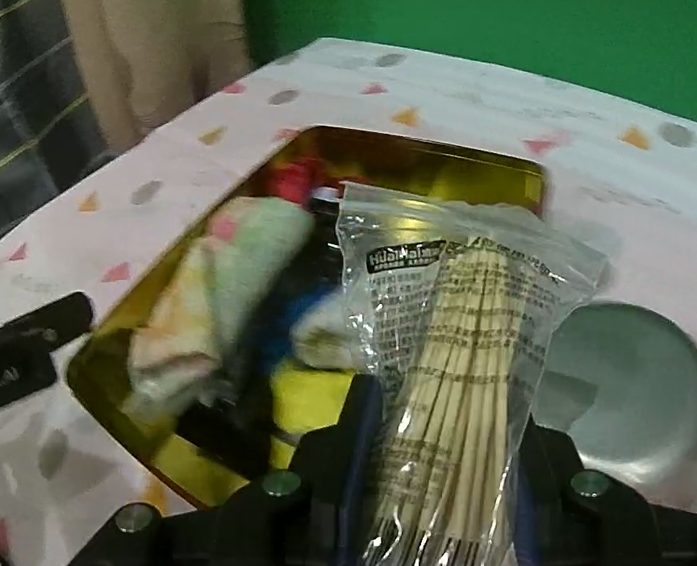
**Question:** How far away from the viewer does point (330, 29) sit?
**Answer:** 60.6 cm

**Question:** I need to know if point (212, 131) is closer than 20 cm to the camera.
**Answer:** No

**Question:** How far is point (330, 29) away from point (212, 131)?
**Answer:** 25.5 cm

